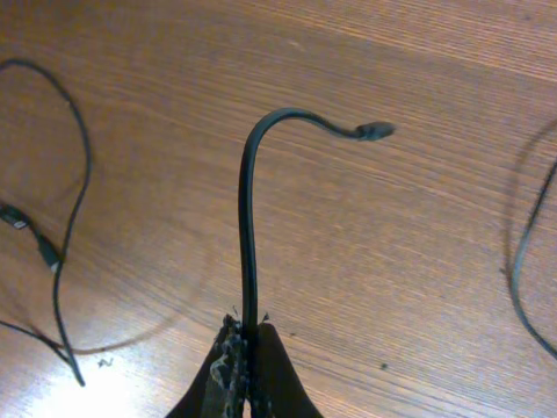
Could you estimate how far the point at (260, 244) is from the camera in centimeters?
31.4
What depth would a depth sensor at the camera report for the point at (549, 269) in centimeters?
28.1
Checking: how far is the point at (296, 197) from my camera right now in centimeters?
31.0
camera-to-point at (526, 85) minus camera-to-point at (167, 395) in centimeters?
-4.3
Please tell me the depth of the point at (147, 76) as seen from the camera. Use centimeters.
33.1
